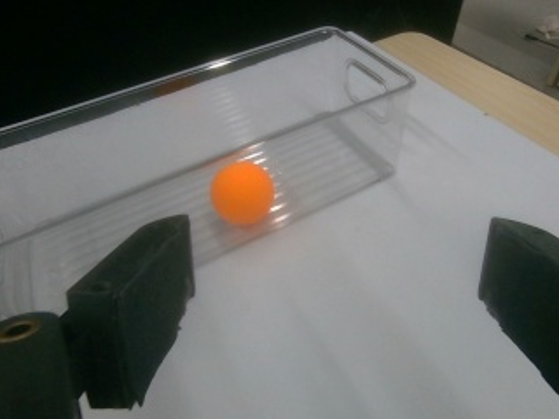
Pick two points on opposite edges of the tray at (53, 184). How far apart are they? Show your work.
Actual size ≈ 11.9 cm
Edge pixels: (144, 85), (200, 263)
Size in the image = √((200 − 144)² + (263 − 85)²) = 187 px
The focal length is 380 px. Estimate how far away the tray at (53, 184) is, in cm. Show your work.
Depth = focal length × actual size / size in the image = 380 × 11.9 / 187 = 24.2 cm
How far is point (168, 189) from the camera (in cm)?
18.7
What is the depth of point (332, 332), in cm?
20.4
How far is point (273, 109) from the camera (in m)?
0.301
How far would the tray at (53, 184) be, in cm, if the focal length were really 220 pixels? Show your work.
Depth = focal length × actual size / size in the image = 220 × 11.9 / 187 = 14.0 cm
